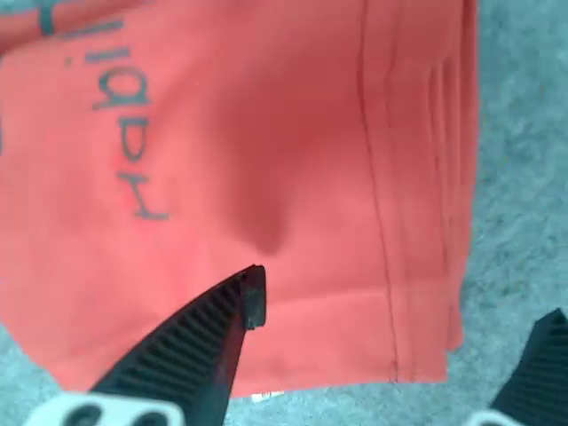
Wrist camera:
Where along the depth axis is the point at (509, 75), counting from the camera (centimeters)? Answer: 12.4 cm
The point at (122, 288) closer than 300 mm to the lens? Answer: Yes
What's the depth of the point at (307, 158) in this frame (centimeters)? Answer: 12.9 cm
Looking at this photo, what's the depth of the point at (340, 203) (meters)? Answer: 0.135 m
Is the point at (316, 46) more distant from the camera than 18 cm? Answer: No
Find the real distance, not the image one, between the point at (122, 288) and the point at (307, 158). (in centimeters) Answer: 9.1 cm
